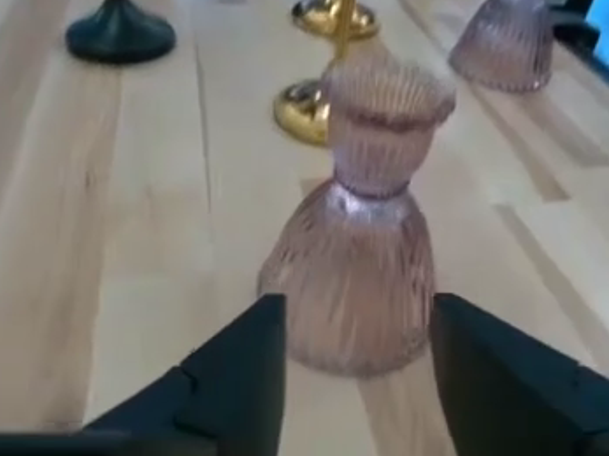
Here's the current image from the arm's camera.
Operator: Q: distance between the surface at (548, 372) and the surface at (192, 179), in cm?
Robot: Estimated: 22.5 cm.
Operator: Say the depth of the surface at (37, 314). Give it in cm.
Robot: 20.9 cm from the camera.
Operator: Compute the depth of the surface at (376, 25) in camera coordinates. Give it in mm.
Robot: I'd say 432 mm.
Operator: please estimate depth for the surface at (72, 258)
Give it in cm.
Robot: Maybe 23.1 cm.
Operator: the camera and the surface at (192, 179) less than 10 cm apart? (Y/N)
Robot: N
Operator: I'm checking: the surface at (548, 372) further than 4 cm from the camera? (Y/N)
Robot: Y
